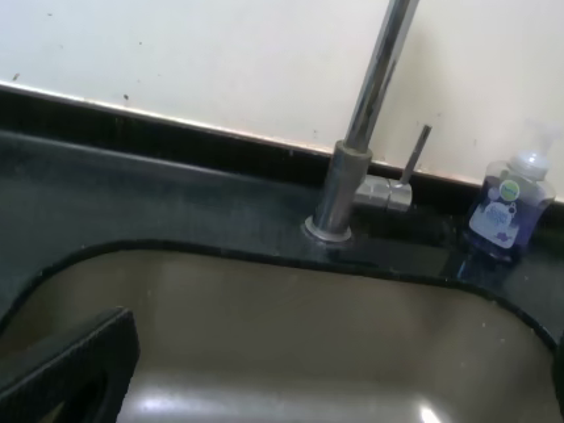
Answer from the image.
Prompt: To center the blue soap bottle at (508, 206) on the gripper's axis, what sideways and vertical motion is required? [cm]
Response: The gripper should go 17.3 centimetres to the right and 16.8 centimetres down.

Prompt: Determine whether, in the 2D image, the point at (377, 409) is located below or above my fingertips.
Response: The point at (377, 409) appears below the fingertips in the 2D image.

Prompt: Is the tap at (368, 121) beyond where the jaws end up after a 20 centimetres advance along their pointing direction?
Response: Yes

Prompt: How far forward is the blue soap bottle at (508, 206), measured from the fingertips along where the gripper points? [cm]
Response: That'd be 34.1 centimetres.

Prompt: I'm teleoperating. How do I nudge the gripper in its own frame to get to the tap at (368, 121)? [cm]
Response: The fingertips will meet the tap at (368, 121) after a gripper-frame move of 1.5 centimetres to the right, 5.4 centimetres down and 29.5 centimetres forward.

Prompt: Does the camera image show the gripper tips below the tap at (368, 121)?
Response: Yes.

